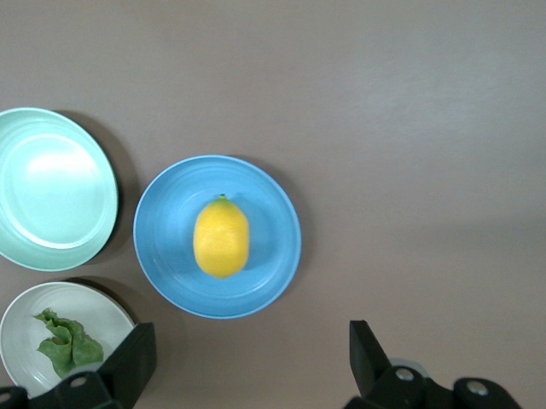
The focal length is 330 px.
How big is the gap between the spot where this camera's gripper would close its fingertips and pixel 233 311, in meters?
0.25

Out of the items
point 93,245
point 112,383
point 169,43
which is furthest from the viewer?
point 93,245

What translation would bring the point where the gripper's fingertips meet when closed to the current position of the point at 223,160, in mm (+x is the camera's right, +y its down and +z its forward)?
(-48, -111, 207)

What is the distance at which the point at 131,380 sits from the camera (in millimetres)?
123

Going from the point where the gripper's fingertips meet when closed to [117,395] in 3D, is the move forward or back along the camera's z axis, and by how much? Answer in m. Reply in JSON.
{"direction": "back", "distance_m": 0.051}

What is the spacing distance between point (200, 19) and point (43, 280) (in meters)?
0.39

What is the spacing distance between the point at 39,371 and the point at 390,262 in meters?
0.50

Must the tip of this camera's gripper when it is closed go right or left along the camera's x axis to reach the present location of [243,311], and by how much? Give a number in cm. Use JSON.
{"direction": "left", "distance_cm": 2.7}

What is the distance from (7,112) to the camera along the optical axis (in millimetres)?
365

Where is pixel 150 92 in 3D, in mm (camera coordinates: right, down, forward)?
(-145, -132, 381)

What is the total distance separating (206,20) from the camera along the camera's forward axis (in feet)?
1.19

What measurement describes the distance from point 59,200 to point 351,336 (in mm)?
400

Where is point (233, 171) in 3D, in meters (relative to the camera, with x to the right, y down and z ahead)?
(-0.048, -0.039, 0.378)

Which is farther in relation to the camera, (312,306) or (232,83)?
(312,306)

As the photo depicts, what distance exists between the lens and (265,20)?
356 millimetres

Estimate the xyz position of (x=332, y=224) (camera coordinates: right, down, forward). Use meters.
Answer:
(0.067, 0.022, 0.391)

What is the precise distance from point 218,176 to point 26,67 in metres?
0.26

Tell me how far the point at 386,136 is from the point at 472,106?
0.310ft

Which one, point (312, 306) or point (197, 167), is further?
point (312, 306)

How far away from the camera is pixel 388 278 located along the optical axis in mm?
396

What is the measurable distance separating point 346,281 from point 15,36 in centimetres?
48.6

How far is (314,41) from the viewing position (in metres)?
0.36

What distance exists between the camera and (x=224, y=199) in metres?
0.37

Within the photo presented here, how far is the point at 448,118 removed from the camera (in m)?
0.36

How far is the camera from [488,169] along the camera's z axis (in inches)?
14.31

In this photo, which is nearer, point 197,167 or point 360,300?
point 197,167

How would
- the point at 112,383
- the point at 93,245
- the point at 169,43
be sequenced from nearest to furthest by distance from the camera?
1. the point at 112,383
2. the point at 169,43
3. the point at 93,245
